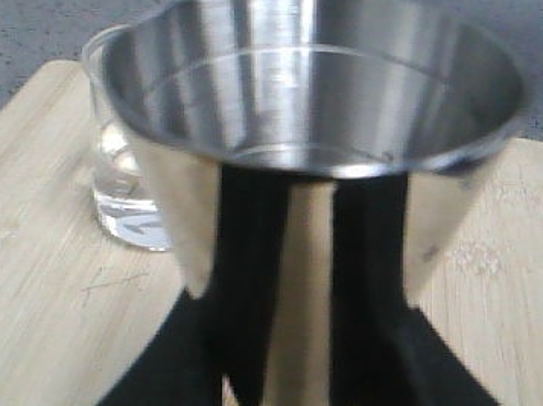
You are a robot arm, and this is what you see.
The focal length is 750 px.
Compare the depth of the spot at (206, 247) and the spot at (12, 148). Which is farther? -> the spot at (12, 148)
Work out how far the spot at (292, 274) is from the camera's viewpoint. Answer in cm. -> 7.4 centimeters
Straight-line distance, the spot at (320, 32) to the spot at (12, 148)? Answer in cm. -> 20.8 centimeters
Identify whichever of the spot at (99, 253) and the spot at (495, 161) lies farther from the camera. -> the spot at (99, 253)
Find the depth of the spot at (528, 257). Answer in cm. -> 26.7 centimeters
